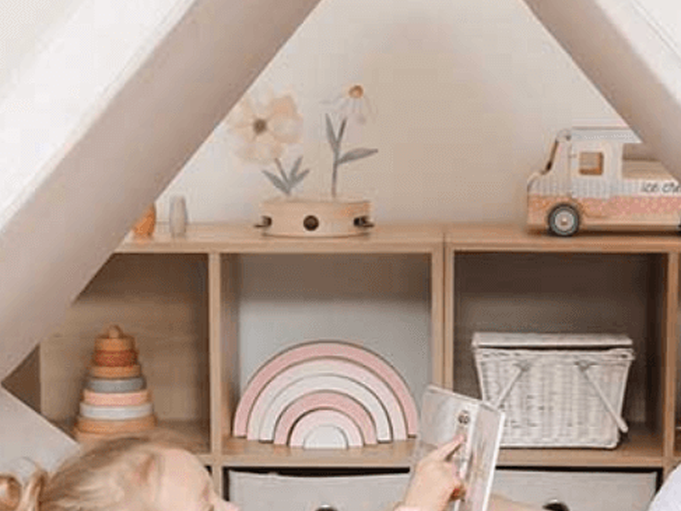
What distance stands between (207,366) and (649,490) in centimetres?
87

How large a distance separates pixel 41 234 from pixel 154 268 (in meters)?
1.73

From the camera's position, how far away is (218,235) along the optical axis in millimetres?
2643

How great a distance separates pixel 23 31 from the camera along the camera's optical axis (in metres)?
2.87

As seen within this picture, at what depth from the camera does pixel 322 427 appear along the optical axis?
2.64 meters

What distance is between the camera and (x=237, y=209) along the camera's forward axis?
2883mm

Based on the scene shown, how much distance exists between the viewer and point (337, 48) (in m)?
2.83

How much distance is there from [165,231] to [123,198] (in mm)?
1265

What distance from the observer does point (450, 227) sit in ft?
9.11

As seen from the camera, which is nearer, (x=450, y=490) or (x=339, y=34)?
(x=450, y=490)

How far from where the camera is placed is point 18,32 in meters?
2.87

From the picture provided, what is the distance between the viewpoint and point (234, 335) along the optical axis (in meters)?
2.80

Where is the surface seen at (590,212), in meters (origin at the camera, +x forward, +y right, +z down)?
(2.58, 0.43, -0.07)

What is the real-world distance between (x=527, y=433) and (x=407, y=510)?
49.3 inches

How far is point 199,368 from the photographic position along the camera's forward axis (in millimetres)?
2917

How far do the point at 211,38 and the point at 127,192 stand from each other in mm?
274

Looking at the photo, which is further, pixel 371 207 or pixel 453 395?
pixel 371 207

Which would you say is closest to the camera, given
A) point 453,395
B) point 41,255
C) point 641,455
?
point 41,255

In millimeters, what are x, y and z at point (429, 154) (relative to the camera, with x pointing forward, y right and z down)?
(2846, 168, -189)

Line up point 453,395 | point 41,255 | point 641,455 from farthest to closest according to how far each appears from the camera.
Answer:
point 641,455 → point 453,395 → point 41,255

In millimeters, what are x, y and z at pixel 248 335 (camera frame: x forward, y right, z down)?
(2924, -176, 152)

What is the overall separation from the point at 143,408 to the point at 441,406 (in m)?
1.33

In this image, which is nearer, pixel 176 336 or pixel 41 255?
pixel 41 255
